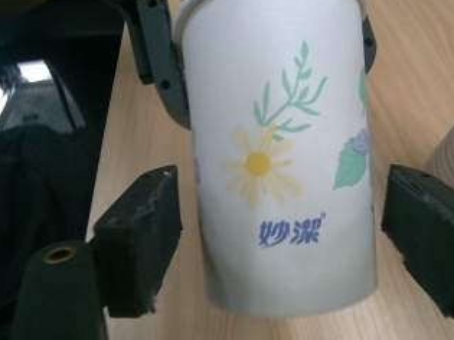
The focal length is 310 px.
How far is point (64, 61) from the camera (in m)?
0.37
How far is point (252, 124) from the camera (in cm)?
9.8
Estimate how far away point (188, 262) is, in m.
0.19
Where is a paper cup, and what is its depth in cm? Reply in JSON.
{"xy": [271, 48], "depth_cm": 9.4}
